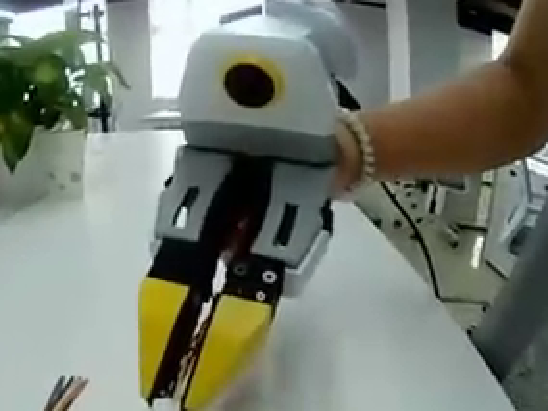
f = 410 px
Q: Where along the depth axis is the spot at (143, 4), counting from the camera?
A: Close to 501.8 centimeters.
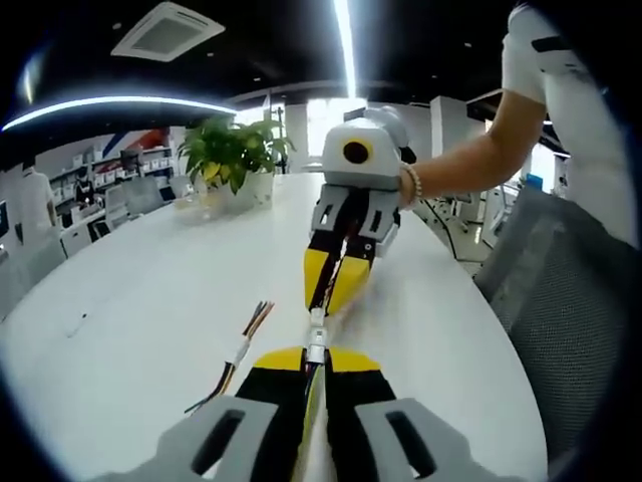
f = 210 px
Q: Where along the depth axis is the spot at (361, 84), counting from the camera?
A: Close to 362.7 centimeters.
